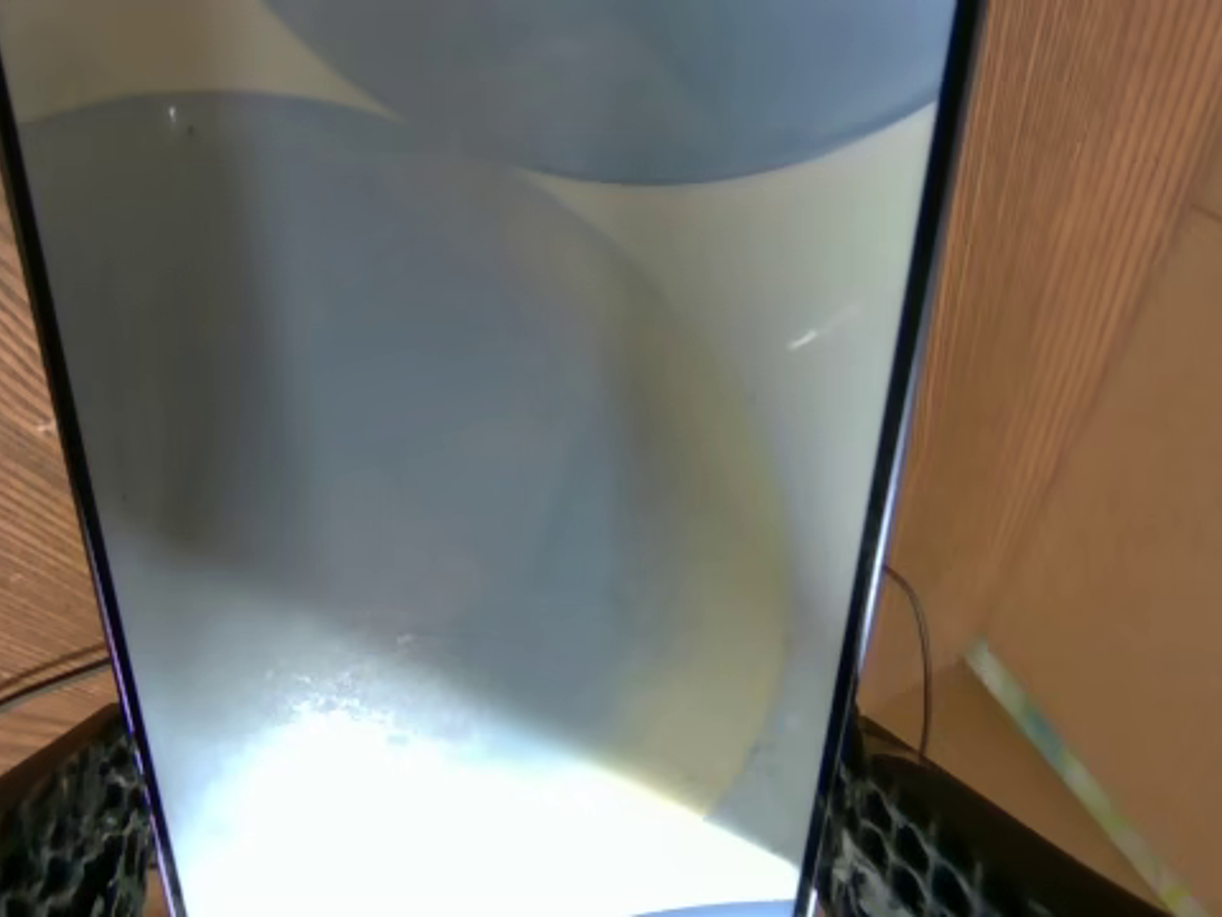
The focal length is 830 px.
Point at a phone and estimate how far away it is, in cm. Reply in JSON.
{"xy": [479, 255], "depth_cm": 6.7}
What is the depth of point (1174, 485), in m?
0.506
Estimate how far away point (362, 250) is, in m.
0.067
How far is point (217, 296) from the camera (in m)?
0.068
